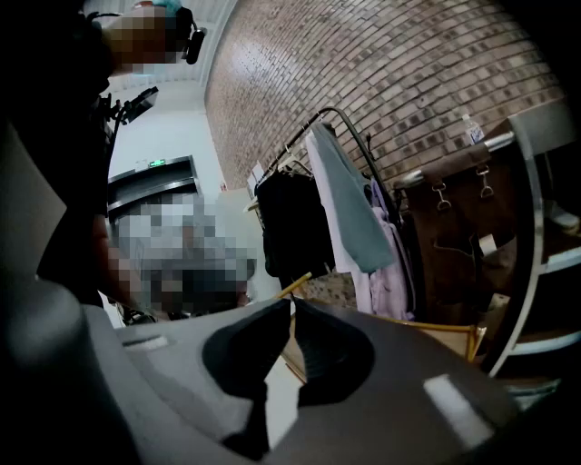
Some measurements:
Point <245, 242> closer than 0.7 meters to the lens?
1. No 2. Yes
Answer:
1
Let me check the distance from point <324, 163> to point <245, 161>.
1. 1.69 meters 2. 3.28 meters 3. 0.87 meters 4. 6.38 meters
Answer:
1
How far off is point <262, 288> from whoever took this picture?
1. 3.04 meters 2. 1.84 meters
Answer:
2
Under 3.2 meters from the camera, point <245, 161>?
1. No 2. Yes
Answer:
2
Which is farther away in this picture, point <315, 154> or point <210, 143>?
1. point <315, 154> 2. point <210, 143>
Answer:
2
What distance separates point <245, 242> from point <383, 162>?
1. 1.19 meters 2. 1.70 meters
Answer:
2
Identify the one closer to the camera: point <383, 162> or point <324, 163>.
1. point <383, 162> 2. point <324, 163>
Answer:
2
